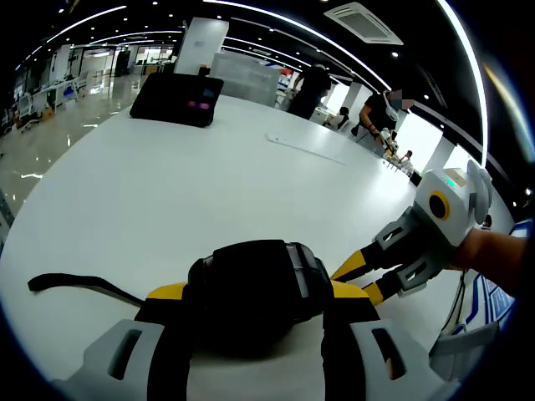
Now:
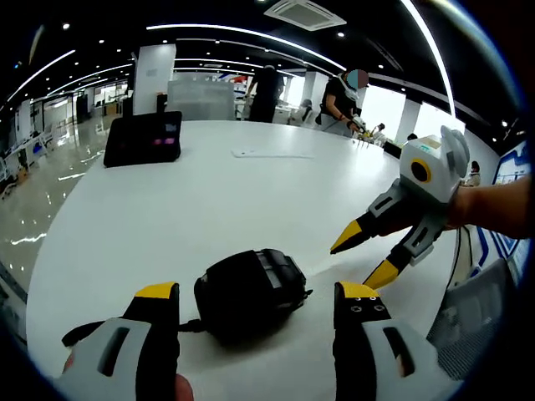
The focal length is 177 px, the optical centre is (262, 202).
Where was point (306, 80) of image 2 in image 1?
[350, 90]
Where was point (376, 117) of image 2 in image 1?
[410, 145]
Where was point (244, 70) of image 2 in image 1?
[291, 64]
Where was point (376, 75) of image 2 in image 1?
[419, 104]
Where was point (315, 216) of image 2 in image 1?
[337, 223]
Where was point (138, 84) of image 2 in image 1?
[183, 52]
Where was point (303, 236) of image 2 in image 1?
[322, 240]
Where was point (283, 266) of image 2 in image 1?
[313, 271]
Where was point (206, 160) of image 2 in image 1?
[236, 136]
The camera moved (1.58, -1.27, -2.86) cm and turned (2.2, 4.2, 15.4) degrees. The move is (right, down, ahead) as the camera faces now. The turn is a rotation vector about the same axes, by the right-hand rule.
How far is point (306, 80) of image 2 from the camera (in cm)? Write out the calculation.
Match in image 1: (350, 90)
Lens distortion: too large to triangulate
Estimated depth ≈ 502.1 cm
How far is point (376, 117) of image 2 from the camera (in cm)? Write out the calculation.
Match in image 1: (410, 145)
Lens distortion: too large to triangulate
Estimated depth ≈ 417.9 cm
